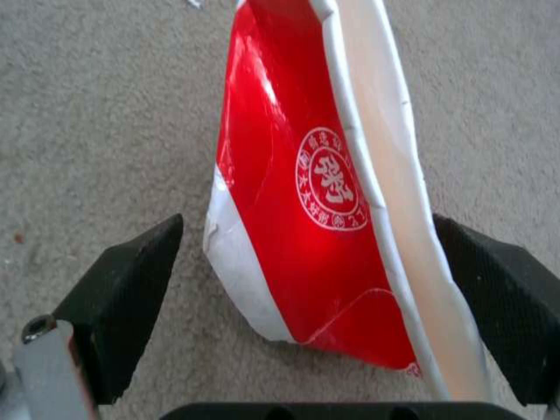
1. What's the camera depth reading for point 65,179?
131 millimeters.
2. If I'm looking through this camera, how far away is point 7,217?
122 millimeters.
3. delta depth point 140,32 vs point 66,173?
33 millimeters.
4. I'd like the distance from the camera to point 151,157.
147 millimeters.
5. Tell me the distance from the viewpoint to point 65,215.
128 millimeters.
6. How far does point 37,223 sit from point 140,32?
96 millimeters.
7. distance camera point 37,223
124 millimeters.
